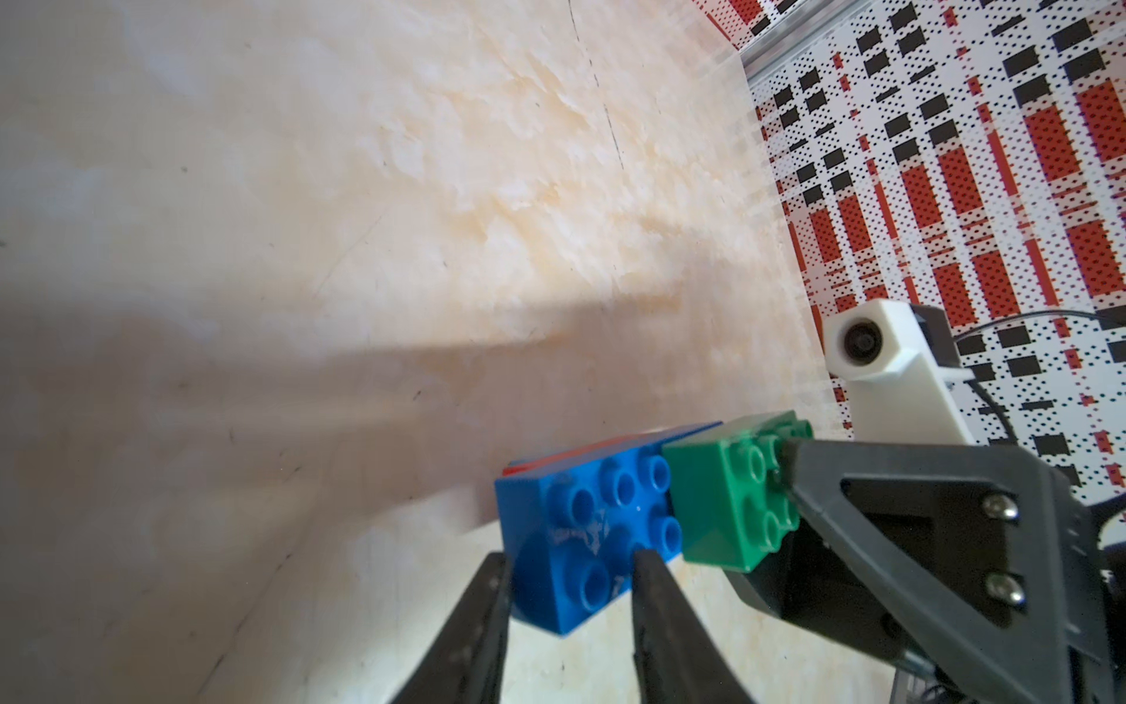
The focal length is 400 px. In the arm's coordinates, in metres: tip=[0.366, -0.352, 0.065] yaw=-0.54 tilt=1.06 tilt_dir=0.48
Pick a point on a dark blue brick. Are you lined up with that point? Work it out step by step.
Dark blue brick: pixel (585, 524)
Spot straight below the gripper: (569, 571)
Error right in the picture ≈ -0.001 m
Error up in the picture ≈ 0.010 m
Picture right, in the arm's axes = (cos(yaw), sin(yaw)) = (cos(-0.54), sin(-0.54)) = (0.858, -0.514)
Picture up, in the arm's axes = (-sin(yaw), cos(yaw)) = (0.514, 0.858)
Move = error right × picture right + error up × picture up = -0.001 × (0.858, -0.514) + 0.010 × (0.514, 0.858) = (0.004, 0.009) m
New position = tip + move = (0.366, -0.352) + (0.004, 0.009) = (0.370, -0.343) m
Distance to move = √(0.004² + 0.009²) = 0.010 m
Lined up (within 0.02 m)? 0.010 < 0.02, so yes
